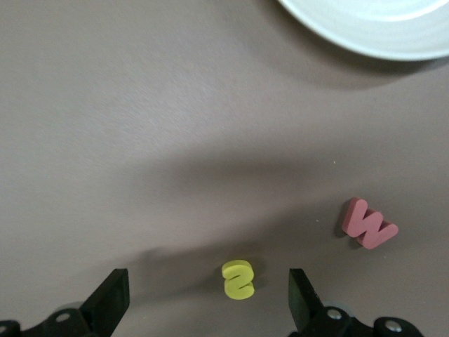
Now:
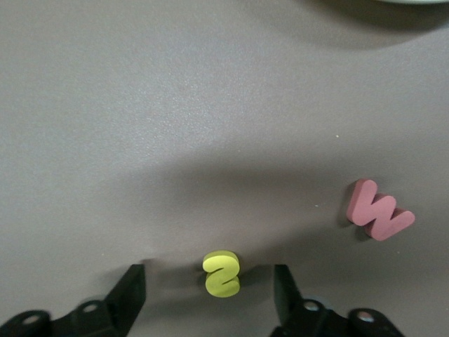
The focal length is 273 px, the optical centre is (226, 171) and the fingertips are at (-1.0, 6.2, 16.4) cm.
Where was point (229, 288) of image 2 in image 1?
[244, 292]
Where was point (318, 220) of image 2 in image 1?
[319, 232]
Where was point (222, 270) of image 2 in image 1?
[239, 277]
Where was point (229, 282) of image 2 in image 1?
[245, 287]
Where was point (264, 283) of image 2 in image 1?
[275, 285]
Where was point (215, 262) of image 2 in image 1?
[232, 270]
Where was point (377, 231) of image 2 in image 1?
[367, 241]
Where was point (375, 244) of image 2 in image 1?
[366, 252]
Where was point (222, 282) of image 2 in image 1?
[239, 287]
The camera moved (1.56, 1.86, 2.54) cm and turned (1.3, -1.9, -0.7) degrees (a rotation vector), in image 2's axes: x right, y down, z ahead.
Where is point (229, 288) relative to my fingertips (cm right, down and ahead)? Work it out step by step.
Match in image 1: (244, 292)
Lens distortion: small
With the camera's turn undone = (244, 292) rotated by (-1.3, 1.9, 0.7) degrees = (252, 300)
Parallax in x = 252 - 229 = 23 px
Pixels from centre = 252 - 226 = 26 px
Depth = (focal length × move right - pixels from centre × move ahead) / parallax = (273 × 1.56 - 26 × 2.54) / 23 = (425.88 - 66.04) / 23 = 359.84 / 23 = 15.6 cm
Right of the camera = (x - centre x) × depth / focal length = (229 - 226) × 15.6 / 273 = 0.2 cm
Down from the camera = (y - centre y) × depth / focal length = (288 - 171) × 15.6 / 273 = 6.7 cm
Offset = (right, down, depth) - fingertips = (0.2, 6.7, 15.6) - (-1.0, 6.2, 16.4) = (1.2, 0.5, -0.8) cm
Between the fingers? yes
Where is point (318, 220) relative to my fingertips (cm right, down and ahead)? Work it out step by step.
Match in image 1: (319, 232)
Lens distortion: small
With the camera's turn undone = (319, 232) rotated by (-1.3, 1.9, 0.7) degrees = (329, 241)
Parallax in y = 241 - 220 = 21 px
Pixels from centre = 241 - 171 = 70 px
Depth = (focal length × move down - pixels from centre × move ahead) / parallax = (273 × 1.86 - 70 × 2.54) / 21 = (507.78 - 177.8) / 21 = 329.98 / 21 = 15.7 cm
Right of the camera = (x - centre x) × depth / focal length = (318 - 226) × 15.7 / 273 = 5.3 cm
Down from the camera = (y - centre y) × depth / focal length = (220 - 171) × 15.7 / 273 = 2.8 cm
Offset = (right, down, depth) - fingertips = (5.3, 2.8, 15.7) - (-1.0, 6.2, 16.4) = (6.3, -3.4, -0.7) cm
Between the fingers? no
